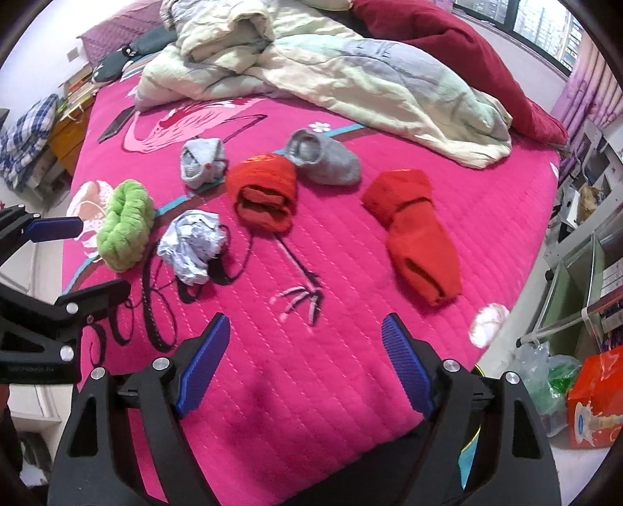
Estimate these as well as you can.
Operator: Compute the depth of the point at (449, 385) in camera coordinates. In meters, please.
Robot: Roughly 0.062 m.
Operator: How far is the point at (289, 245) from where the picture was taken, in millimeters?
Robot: The point at (289, 245) sits about 221 mm away.
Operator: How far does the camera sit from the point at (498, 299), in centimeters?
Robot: It's about 20.0 cm away.
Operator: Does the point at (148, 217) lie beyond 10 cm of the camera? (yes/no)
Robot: yes
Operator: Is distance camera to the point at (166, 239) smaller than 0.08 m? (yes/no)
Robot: no
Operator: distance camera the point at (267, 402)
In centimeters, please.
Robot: Looks like 16.2 cm.
